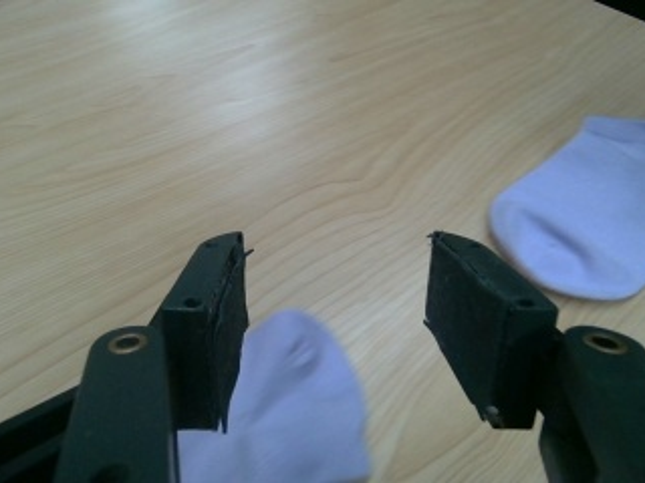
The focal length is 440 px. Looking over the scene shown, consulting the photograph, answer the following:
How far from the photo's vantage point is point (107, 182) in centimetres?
24.3

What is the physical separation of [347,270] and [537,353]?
148mm

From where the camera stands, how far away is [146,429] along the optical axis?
48 mm

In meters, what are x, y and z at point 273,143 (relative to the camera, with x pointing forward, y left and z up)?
(0.273, 0.031, 0.061)

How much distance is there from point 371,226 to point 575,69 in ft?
0.785

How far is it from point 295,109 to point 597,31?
28.8cm

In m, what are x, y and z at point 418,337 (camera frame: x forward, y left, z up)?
(0.203, -0.043, -0.044)

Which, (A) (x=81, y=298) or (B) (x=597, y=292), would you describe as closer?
(A) (x=81, y=298)

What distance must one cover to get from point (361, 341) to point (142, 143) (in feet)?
0.588

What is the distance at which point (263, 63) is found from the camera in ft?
1.068

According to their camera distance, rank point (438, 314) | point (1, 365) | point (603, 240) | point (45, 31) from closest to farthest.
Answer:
point (438, 314) < point (1, 365) < point (603, 240) < point (45, 31)

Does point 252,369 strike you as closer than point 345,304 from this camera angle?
Yes

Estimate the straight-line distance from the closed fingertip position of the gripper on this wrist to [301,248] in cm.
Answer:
11.4

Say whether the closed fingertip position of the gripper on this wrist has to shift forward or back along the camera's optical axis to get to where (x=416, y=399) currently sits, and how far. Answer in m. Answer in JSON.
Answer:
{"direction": "forward", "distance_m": 0.071}

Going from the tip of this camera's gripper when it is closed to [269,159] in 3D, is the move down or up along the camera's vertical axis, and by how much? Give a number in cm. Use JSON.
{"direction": "up", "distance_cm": 5.7}

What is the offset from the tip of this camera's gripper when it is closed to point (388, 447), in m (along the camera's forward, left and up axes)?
(0.059, -0.024, -0.073)

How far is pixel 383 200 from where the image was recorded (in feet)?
0.828

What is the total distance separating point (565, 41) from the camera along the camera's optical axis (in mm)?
379

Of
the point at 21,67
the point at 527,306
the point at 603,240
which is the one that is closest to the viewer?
the point at 527,306

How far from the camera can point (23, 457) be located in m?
0.055

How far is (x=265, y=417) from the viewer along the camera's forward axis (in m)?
0.170

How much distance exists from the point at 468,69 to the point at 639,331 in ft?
0.717

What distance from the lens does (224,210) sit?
0.238 metres

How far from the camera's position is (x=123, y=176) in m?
0.246

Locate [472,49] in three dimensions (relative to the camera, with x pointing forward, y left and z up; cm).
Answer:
(36.0, -12.0, 15.5)

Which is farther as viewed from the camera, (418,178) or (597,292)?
(418,178)
